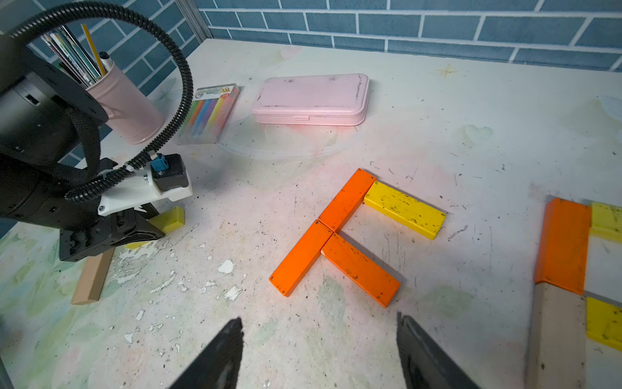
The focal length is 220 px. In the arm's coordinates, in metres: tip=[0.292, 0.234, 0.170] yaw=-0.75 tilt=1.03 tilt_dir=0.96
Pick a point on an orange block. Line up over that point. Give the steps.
Orange block: pixel (359, 268)
Spot straight below the gripper: (348, 338)
Error right in the picture ≈ 0.019 m
Error up in the picture ≈ 0.063 m
Picture right, in the arm's axes = (cos(yaw), sin(yaw)) = (cos(-0.75), sin(-0.75)) = (0.732, -0.682)
Picture up, in the arm's axes = (-sin(yaw), cos(yaw)) = (0.682, 0.732)
Move = error right × picture right + error up × picture up = 0.019 × (0.732, -0.682) + 0.063 × (0.682, 0.732) = (0.057, 0.033) m
Goal = tip + move = (0.292, 0.234) + (0.057, 0.033) = (0.349, 0.267) m
Distance to move = √(0.057² + 0.033²) = 0.066 m
Lined up before the move (within 0.02 m)? 0.066 ≥ 0.02, so no
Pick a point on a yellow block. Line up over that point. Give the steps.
Yellow block: pixel (422, 218)
Spot straight below the gripper: (348, 338)
Error right in the picture ≈ 0.095 m
Error up in the picture ≈ 0.113 m
Picture right, in the arm's axes = (cos(yaw), sin(yaw)) = (cos(-0.75), sin(-0.75)) = (0.732, -0.682)
Picture up, in the arm's axes = (-sin(yaw), cos(yaw)) = (0.682, 0.732)
Move = error right × picture right + error up × picture up = 0.095 × (0.732, -0.682) + 0.113 × (0.682, 0.732) = (0.147, 0.018) m
Goal = tip + move = (0.292, 0.234) + (0.147, 0.018) = (0.439, 0.252) m
Distance to move = √(0.147² + 0.018²) = 0.148 m
Lined up before the move (within 0.02 m)? 0.148 ≥ 0.02, so no
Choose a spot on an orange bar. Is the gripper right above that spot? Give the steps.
Orange bar: pixel (299, 261)
Spot straight below the gripper: (348, 338)
Error right in the picture ≈ -0.051 m
Error up in the picture ≈ 0.074 m
Picture right, in the arm's axes = (cos(yaw), sin(yaw)) = (cos(-0.75), sin(-0.75)) = (0.732, -0.682)
Picture up, in the arm's axes = (-sin(yaw), cos(yaw)) = (0.682, 0.732)
Move = error right × picture right + error up × picture up = -0.051 × (0.732, -0.682) + 0.074 × (0.682, 0.732) = (0.013, 0.089) m
Goal = tip + move = (0.292, 0.234) + (0.013, 0.089) = (0.305, 0.323) m
Distance to move = √(0.013² + 0.089²) = 0.090 m
Lined up (within 0.02 m)? 0.090 ≥ 0.02, so no
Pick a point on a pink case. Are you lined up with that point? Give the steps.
Pink case: pixel (327, 100)
Spot straight below the gripper: (348, 338)
Error right in the picture ≈ -0.008 m
Error up in the picture ≈ 0.309 m
Picture right, in the arm's axes = (cos(yaw), sin(yaw)) = (cos(-0.75), sin(-0.75)) = (0.732, -0.682)
Picture up, in the arm's axes = (-sin(yaw), cos(yaw)) = (0.682, 0.732)
Move = error right × picture right + error up × picture up = -0.008 × (0.732, -0.682) + 0.309 × (0.682, 0.732) = (0.205, 0.232) m
Goal = tip + move = (0.292, 0.234) + (0.205, 0.232) = (0.497, 0.466) m
Distance to move = √(0.205² + 0.232²) = 0.310 m
Lined up (within 0.02 m)? 0.310 ≥ 0.02, so no
